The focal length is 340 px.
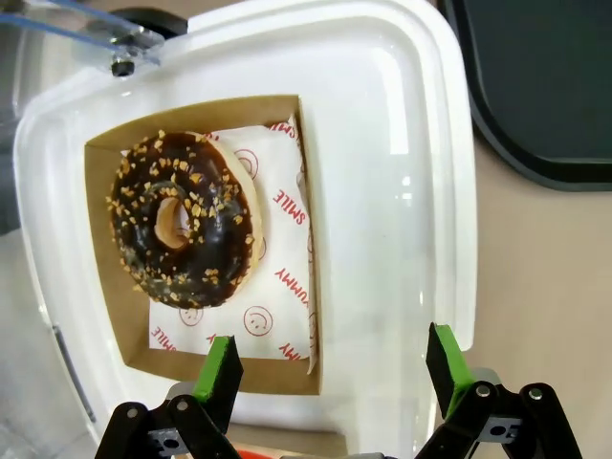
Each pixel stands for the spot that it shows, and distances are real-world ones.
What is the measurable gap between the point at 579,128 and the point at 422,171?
0.10m

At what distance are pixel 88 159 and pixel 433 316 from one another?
0.21 metres

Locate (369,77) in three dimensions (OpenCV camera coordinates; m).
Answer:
(0.028, -0.084, 0.156)

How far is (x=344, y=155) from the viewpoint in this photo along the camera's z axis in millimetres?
168

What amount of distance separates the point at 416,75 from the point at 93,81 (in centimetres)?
18.4

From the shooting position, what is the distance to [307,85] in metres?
0.16

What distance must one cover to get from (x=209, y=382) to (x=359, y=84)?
0.486ft

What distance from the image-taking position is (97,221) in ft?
0.57

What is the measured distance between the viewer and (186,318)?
20.7cm

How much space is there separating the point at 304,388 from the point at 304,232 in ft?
0.27

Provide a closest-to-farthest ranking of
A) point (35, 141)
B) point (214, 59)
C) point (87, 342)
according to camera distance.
point (214, 59), point (35, 141), point (87, 342)

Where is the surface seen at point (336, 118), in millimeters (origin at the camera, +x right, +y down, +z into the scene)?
(12, -65, 164)

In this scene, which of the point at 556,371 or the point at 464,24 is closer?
the point at 464,24

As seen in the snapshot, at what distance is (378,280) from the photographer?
17.9 cm

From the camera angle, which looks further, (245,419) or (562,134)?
(245,419)

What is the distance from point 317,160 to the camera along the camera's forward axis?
0.559 feet

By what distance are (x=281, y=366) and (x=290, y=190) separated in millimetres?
98

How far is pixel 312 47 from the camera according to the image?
0.507 feet

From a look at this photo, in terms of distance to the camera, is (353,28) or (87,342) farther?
(87,342)

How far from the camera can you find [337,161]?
16.9 cm

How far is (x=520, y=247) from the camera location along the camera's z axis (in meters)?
0.17

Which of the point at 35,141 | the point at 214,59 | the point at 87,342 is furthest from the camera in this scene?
the point at 87,342

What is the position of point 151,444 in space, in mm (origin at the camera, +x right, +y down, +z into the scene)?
(-50, 60, 86)
